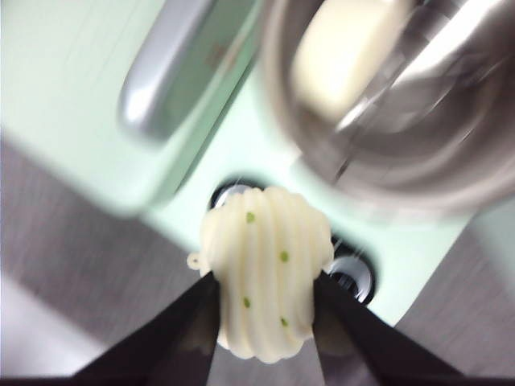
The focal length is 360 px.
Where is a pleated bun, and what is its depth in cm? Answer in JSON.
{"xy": [265, 273], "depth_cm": 10.9}
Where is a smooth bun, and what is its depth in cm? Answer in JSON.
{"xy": [345, 53], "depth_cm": 17.9}
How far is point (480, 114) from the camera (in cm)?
20.1
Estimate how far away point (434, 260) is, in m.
0.24
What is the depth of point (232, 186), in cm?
25.1
